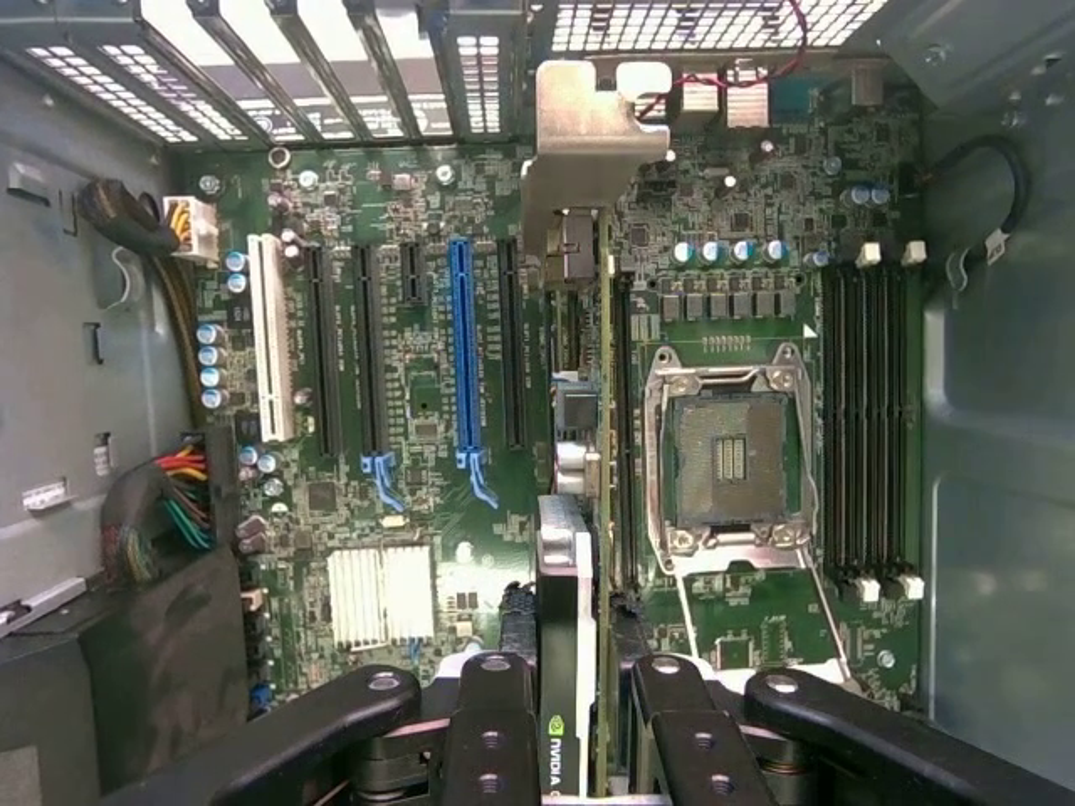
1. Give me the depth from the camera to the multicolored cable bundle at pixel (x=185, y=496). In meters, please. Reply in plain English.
The estimated depth of the multicolored cable bundle at pixel (x=185, y=496) from the camera is 0.256 meters.
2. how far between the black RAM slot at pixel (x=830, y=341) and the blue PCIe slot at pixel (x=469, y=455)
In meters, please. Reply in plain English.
Measured point to point, the black RAM slot at pixel (x=830, y=341) and the blue PCIe slot at pixel (x=469, y=455) are 0.167 meters apart.
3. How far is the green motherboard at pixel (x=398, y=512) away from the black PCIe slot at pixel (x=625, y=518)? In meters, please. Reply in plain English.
Measured in 3D, the distance from the green motherboard at pixel (x=398, y=512) to the black PCIe slot at pixel (x=625, y=518) is 0.101 meters.
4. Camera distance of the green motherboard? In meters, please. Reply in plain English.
The green motherboard appears at a camera distance of 0.292 meters.
